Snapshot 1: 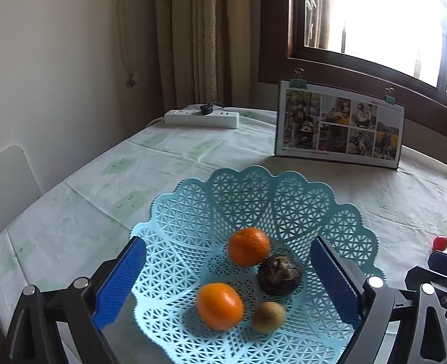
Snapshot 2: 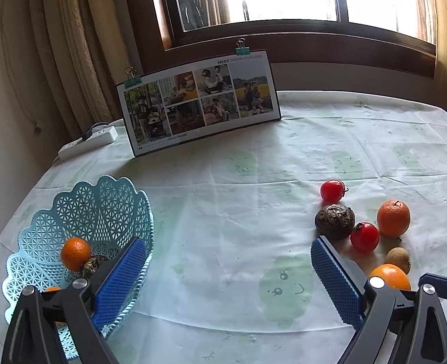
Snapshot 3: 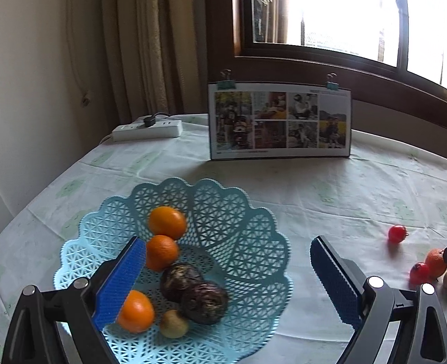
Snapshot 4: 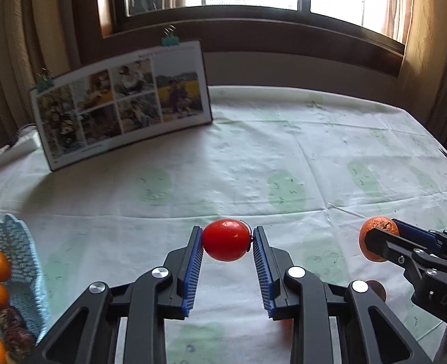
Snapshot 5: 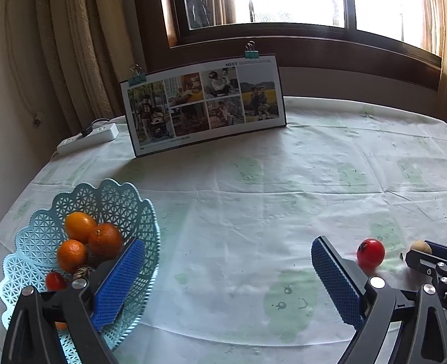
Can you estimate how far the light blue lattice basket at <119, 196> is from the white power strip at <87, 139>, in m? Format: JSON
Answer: {"value_m": 0.335}
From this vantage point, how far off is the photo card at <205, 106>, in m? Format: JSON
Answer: {"value_m": 0.358}
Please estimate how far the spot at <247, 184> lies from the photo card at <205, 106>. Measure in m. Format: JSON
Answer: {"value_m": 0.172}
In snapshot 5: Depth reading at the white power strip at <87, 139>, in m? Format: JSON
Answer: {"value_m": 0.440}
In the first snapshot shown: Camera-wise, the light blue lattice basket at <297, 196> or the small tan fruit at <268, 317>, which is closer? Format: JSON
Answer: {"value": "small tan fruit"}
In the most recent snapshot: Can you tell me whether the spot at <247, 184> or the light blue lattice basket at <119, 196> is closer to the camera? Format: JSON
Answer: {"value": "light blue lattice basket at <119, 196>"}
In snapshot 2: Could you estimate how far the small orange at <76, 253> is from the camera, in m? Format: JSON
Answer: {"value_m": 0.174}
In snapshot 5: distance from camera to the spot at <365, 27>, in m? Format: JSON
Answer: {"value_m": 0.552}
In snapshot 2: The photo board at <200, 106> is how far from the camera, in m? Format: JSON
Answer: {"value_m": 0.366}
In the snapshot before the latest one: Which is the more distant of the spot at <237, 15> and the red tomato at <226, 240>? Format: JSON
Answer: {"value": "spot at <237, 15>"}
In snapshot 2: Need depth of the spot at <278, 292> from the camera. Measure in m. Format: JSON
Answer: {"value_m": 0.154}
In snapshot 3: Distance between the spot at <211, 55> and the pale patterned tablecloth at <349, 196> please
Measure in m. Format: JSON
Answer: {"value_m": 0.736}
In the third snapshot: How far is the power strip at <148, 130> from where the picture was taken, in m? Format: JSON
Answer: {"value_m": 0.486}
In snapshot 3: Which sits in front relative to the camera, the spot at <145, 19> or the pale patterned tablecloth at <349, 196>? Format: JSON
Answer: {"value": "pale patterned tablecloth at <349, 196>"}
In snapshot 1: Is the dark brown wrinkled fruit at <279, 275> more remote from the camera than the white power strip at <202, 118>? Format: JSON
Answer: {"value": false}
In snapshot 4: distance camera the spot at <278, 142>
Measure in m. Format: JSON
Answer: {"value_m": 0.299}
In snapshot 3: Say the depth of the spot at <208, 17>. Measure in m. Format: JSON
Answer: {"value_m": 0.642}
